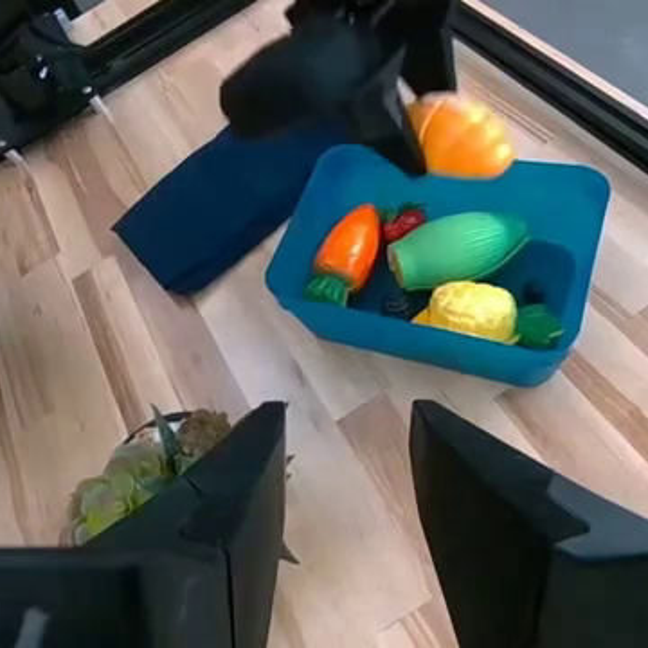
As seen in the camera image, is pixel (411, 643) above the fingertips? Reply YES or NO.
NO
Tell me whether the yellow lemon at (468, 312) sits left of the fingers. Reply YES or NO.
NO
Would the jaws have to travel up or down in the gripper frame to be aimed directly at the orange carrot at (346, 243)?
down
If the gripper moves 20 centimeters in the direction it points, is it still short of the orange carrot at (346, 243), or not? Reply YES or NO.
YES
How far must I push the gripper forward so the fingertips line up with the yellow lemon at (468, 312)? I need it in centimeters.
around 22.6 centimeters
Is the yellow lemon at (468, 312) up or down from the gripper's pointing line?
down
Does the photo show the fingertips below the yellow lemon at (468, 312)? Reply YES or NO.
YES
